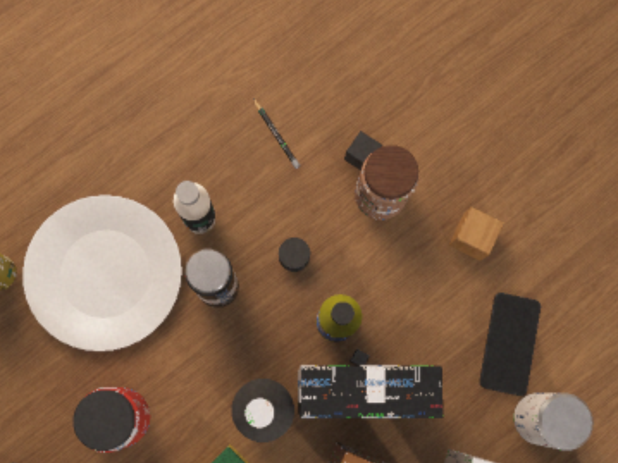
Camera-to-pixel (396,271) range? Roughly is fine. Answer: 109 centimetres.
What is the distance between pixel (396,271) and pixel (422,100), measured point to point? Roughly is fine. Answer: 27 centimetres.
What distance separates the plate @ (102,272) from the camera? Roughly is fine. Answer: 107 centimetres.
